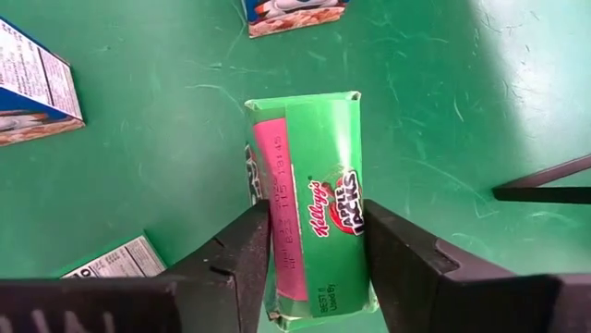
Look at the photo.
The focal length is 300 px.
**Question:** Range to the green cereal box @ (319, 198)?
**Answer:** Approximately 0.090 m.

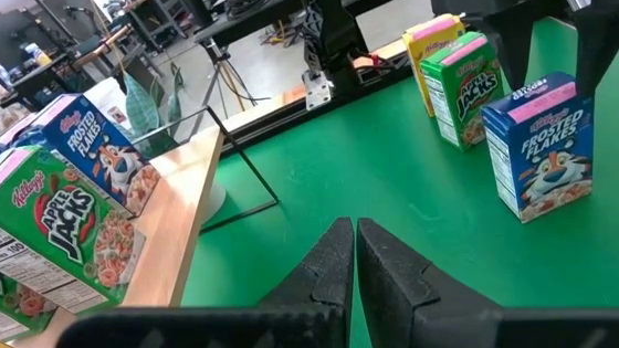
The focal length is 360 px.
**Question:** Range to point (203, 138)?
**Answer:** Approximately 0.456 m.

